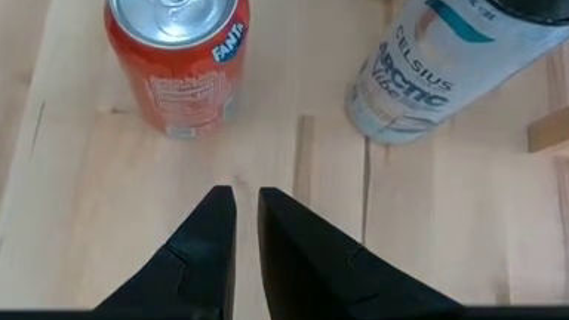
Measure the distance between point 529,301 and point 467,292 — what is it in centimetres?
3.6

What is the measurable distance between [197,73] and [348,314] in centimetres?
16.0

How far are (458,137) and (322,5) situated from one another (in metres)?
0.124

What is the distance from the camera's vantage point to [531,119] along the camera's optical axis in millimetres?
336

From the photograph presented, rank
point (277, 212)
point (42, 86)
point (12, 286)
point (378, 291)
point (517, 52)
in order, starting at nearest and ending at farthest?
point (378, 291)
point (277, 212)
point (517, 52)
point (12, 286)
point (42, 86)

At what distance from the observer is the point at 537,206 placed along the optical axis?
323mm

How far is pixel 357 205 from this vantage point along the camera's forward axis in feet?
1.008

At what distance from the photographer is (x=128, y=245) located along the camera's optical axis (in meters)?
0.282

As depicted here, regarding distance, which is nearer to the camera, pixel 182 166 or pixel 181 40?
pixel 181 40

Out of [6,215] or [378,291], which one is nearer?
[378,291]

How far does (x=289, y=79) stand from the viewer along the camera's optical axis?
320mm

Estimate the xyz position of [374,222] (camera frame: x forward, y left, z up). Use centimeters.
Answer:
(30.6, -5.2, -3.7)

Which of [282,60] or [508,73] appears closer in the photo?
[508,73]

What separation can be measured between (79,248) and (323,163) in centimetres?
15.8

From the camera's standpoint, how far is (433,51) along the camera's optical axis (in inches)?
8.17

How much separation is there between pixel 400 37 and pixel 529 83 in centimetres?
15.8

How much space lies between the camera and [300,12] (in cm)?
33.1

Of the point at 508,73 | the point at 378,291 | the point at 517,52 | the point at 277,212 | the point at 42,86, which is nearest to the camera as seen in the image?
the point at 378,291

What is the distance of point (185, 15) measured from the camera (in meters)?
0.191

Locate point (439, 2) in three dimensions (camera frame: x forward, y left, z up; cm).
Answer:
(18.9, -5.8, 6.0)

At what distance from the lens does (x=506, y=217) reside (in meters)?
0.319

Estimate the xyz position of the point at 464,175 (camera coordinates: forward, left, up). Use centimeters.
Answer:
(32.1, -11.0, -0.9)

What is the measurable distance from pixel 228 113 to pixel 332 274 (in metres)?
0.225
